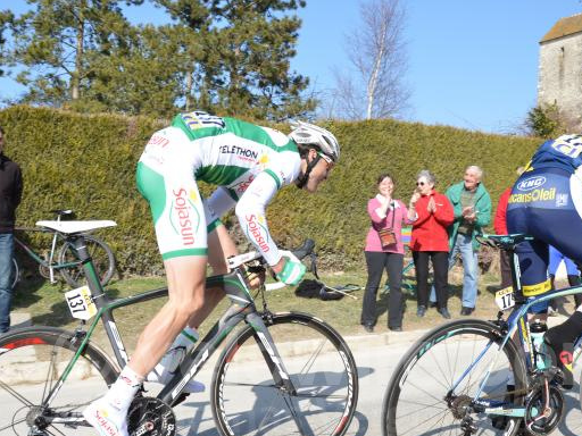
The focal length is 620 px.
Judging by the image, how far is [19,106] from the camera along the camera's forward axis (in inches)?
402

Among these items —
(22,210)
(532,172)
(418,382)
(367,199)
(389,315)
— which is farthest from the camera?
(367,199)

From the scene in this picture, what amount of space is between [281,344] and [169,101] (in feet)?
75.8

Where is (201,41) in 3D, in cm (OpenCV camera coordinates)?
(-373, -747, 2724)

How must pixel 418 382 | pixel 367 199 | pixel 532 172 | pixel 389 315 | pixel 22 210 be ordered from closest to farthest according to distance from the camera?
pixel 418 382
pixel 532 172
pixel 389 315
pixel 22 210
pixel 367 199

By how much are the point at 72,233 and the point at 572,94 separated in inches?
2093

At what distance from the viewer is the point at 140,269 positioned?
35.6 ft

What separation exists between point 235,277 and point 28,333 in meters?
1.12

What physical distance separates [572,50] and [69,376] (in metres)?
55.4

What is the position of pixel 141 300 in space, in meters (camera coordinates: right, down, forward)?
(-0.84, 0.47, 3.60)

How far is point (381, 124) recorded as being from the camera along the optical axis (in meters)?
12.8

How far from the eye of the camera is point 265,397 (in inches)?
162

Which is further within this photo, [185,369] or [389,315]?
[389,315]

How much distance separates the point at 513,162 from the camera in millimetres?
15049

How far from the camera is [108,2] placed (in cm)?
2910

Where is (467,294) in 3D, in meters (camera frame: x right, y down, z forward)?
(2.59, 1.12, 8.94)

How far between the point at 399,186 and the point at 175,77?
52.5 feet

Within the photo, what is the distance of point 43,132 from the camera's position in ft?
33.2

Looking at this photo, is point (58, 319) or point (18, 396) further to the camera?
point (58, 319)

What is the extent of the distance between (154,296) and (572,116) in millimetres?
51145

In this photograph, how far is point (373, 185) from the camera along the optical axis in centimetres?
1262

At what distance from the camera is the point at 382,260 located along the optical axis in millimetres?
8175

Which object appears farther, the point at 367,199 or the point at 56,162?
the point at 367,199
